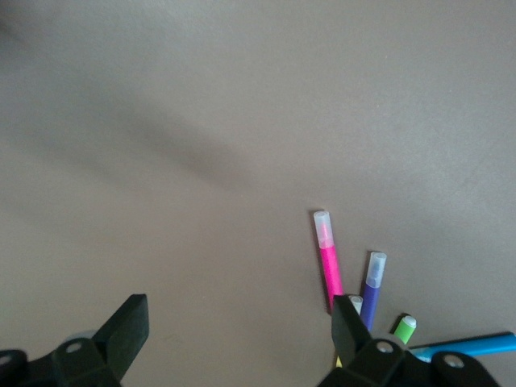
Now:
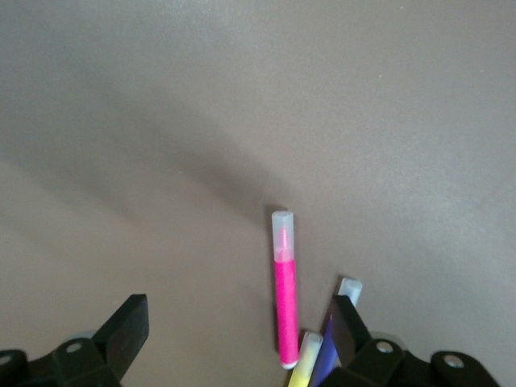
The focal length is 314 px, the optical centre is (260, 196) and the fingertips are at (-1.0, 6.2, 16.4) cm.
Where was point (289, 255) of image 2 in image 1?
[330, 242]
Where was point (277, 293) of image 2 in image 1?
[325, 271]
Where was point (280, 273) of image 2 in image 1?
[324, 256]
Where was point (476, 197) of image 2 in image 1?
[461, 179]
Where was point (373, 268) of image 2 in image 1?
[392, 241]
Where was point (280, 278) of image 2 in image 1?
[326, 259]
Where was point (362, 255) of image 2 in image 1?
[383, 233]
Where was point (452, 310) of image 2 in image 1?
[456, 263]
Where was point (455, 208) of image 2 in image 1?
[446, 189]
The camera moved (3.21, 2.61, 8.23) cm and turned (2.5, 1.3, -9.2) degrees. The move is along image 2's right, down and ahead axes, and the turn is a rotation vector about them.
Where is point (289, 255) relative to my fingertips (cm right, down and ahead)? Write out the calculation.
In image 1: (330, 242)
Lens distortion: small
Corrected for the turn = (330, 242) rotated by (-2.5, -1.3, 9.2) degrees = (314, 266)
Parallax in x = 314 - 289 = 25 px
Pixels from centre = 314 - 260 = 54 px
Depth = (focal length * move right - pixels from centre * move ahead) / parallax = (314 * 3.21 - 54 * 8.23) / 25 = (1007.94 - 444.42) / 25 = 563.52 / 25 = 22.5 cm
Right of the camera = (x - centre x) * depth / focal length = (289 - 260) * 22.5 / 314 = 2.1 cm
Down from the camera = (y - centre y) * depth / focal length = (255 - 196) * 22.5 / 314 = 4.2 cm
From the fingertips = (right, down, depth) - fingertips = (2.1, 4.2, 22.5) - (-1.0, 6.2, 16.4) = (3.1, -2.0, 6.1) cm
Between the fingers? no
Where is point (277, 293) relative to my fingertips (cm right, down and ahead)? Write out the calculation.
In image 1: (325, 271)
Lens distortion: small
Corrected for the turn = (325, 271) rotated by (-2.5, -1.3, 9.2) degrees = (304, 294)
Parallax in x = 304 - 277 = 27 px
Pixels from centre = 304 - 260 = 44 px
Depth = (focal length * move right - pixels from centre * move ahead) / parallax = (314 * 3.21 - 44 * 8.23) / 27 = (1007.94 - 362.12) / 27 = 645.82 / 27 = 23.9 cm
Right of the camera = (x - centre x) * depth / focal length = (277 - 260) * 23.9 / 314 = 1.3 cm
Down from the camera = (y - centre y) * depth / focal length = (293 - 196) * 23.9 / 314 = 7.4 cm
From the fingertips = (right, down, depth) - fingertips = (1.3, 7.4, 23.9) - (-1.0, 6.2, 16.4) = (2.3, 1.2, 7.5) cm
Between the fingers? no
